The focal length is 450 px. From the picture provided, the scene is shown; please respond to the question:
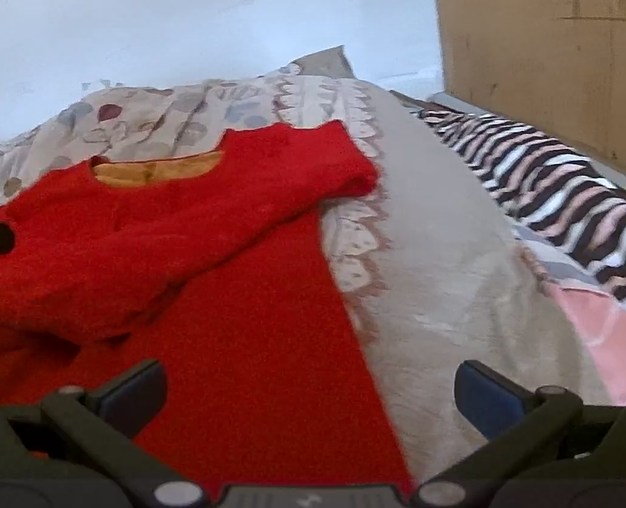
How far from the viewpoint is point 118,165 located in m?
0.512

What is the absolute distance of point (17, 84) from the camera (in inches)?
50.72

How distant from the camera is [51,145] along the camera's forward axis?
1.940ft

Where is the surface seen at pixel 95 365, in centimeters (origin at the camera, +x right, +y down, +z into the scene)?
(-12.5, 6.5, 23.3)

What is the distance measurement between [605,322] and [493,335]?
0.085 m

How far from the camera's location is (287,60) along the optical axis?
4.502 ft

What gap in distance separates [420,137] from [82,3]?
131.8cm

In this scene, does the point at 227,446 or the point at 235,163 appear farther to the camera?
the point at 235,163

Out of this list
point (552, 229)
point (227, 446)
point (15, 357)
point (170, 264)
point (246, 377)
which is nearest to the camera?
point (227, 446)

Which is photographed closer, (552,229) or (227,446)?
(227,446)

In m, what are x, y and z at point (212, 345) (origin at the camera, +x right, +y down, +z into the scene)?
(-0.053, 0.049, 0.234)

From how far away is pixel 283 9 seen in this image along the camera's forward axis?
1.293 metres

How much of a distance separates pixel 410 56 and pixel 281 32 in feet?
1.424

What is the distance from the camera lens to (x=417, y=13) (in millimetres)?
1316

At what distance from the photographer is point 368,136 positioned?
0.538m

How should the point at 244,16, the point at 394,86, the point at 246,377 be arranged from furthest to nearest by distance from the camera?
the point at 394,86 → the point at 244,16 → the point at 246,377

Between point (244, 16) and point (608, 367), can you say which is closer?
point (608, 367)

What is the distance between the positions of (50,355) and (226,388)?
13.3 centimetres

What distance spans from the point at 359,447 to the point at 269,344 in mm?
81

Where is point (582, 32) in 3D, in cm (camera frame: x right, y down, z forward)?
(49.2, -40.5, 64.1)

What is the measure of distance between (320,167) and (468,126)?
14.66 inches

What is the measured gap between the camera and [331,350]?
0.213 m

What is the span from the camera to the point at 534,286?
286 mm
